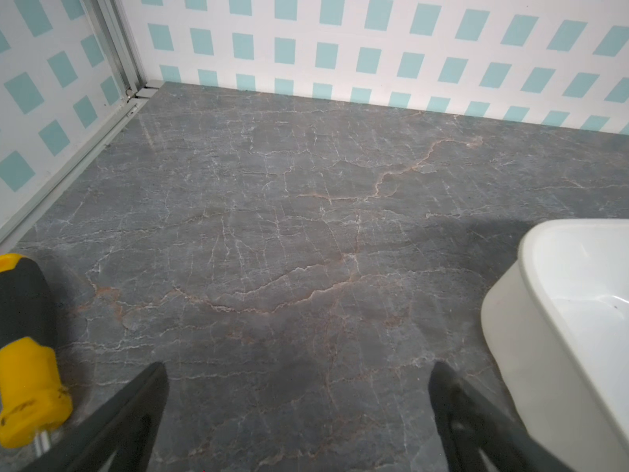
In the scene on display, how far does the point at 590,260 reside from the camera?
186 mm

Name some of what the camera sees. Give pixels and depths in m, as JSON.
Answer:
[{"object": "yellow-and-black screwdriver", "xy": [18, 327], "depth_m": 0.133}]

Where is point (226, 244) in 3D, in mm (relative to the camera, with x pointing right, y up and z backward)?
(-72, -6, -210)

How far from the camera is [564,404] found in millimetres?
129

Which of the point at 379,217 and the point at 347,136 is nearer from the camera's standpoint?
the point at 379,217

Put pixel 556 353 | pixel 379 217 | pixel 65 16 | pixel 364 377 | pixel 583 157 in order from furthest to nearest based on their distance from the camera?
pixel 583 157 → pixel 65 16 → pixel 379 217 → pixel 364 377 → pixel 556 353

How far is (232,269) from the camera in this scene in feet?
0.647

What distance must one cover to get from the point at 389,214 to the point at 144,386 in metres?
0.219

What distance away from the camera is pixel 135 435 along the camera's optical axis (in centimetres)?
7.9

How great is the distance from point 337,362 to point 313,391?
2.2 cm

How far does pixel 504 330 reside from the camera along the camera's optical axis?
0.531 feet

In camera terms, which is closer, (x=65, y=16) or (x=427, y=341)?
(x=427, y=341)

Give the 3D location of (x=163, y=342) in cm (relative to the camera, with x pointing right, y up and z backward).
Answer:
(-9.6, -6.3, -16.1)

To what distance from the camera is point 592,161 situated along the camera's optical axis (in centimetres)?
34.3

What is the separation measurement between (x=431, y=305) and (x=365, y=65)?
0.333m

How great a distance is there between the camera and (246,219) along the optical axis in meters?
0.228

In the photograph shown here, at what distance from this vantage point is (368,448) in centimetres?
14.5
